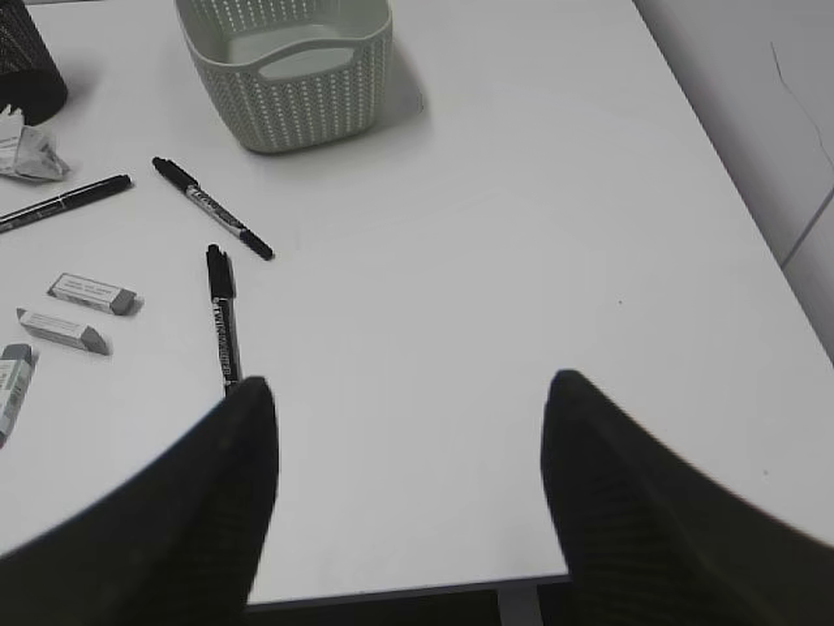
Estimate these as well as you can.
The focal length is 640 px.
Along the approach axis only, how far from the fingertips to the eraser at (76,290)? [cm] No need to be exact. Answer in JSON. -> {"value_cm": 29}
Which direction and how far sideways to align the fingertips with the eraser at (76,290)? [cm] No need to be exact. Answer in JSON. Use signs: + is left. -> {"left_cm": 22}
